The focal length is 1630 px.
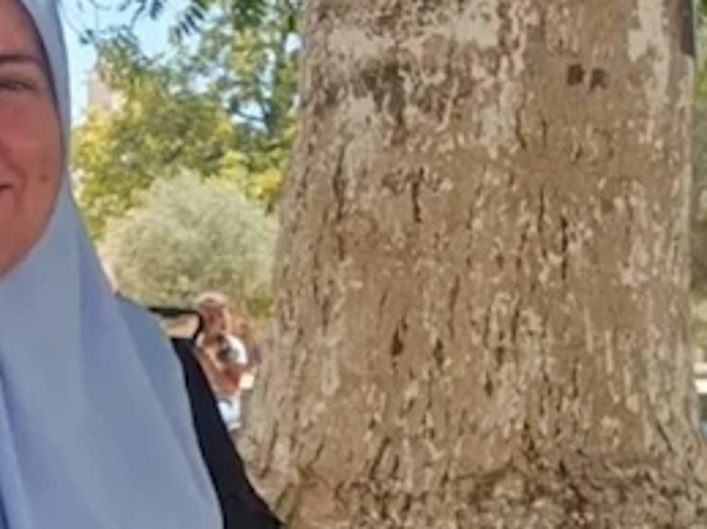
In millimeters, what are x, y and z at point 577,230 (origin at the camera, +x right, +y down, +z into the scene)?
(448, -67, 3322)

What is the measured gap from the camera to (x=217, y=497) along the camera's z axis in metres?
1.58

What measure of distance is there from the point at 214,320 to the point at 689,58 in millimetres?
6218

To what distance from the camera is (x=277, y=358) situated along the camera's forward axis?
3.51m

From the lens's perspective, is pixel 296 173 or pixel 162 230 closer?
pixel 296 173

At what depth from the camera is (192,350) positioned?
1815 mm

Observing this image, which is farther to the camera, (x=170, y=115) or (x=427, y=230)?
(x=170, y=115)

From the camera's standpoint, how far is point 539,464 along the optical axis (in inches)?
129

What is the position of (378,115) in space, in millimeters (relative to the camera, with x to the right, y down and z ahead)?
(49, -305, 3376)

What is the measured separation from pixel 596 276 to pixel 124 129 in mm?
24804

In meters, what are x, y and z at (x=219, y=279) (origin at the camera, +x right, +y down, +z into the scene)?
(-2.20, 0.24, 26.65)

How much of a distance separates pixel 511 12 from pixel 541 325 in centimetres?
64

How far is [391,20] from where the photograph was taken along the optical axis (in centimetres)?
340

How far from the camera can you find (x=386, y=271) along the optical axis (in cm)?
332

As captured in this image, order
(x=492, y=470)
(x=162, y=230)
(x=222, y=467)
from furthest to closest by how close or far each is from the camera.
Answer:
(x=162, y=230), (x=492, y=470), (x=222, y=467)

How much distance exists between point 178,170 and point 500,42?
24.9 meters

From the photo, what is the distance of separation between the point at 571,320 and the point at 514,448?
284 millimetres

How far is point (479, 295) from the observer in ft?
10.8

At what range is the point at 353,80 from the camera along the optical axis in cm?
342

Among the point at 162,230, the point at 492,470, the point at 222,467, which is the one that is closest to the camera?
the point at 222,467

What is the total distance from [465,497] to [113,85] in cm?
808

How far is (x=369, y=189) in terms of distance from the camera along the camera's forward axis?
11.0ft

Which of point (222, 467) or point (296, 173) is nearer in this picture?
point (222, 467)
